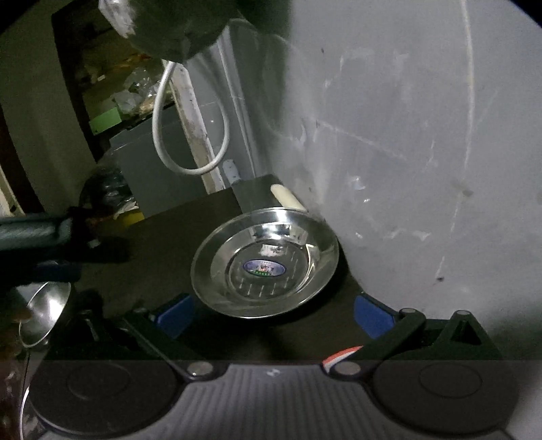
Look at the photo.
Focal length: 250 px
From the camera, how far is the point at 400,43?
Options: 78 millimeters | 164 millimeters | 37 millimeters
78 millimeters
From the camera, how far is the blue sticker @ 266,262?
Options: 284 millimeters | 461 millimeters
284 millimeters
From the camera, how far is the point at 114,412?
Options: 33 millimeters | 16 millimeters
33 millimeters
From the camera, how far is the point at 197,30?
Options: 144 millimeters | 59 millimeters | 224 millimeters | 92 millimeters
224 millimeters
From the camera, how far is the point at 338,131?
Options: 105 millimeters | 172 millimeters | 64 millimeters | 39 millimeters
172 millimeters
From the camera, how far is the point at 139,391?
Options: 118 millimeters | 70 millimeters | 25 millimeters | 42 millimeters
42 millimeters
